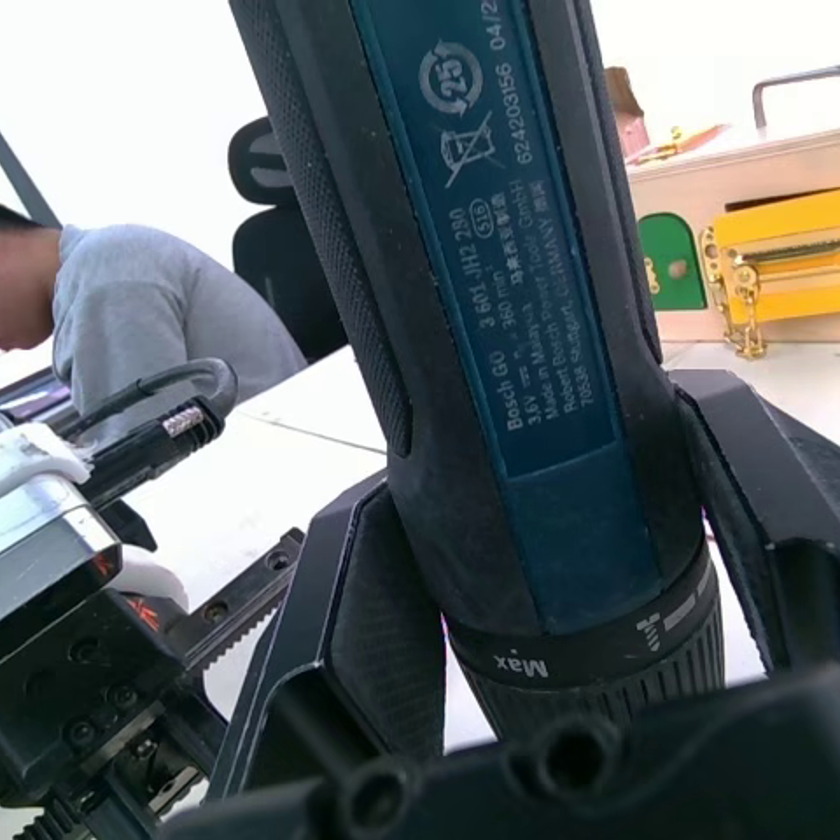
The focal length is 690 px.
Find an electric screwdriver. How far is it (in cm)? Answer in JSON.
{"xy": [448, 147], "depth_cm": 6.0}
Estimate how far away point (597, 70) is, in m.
0.062
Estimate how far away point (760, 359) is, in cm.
40.5
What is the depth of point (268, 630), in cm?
6.6
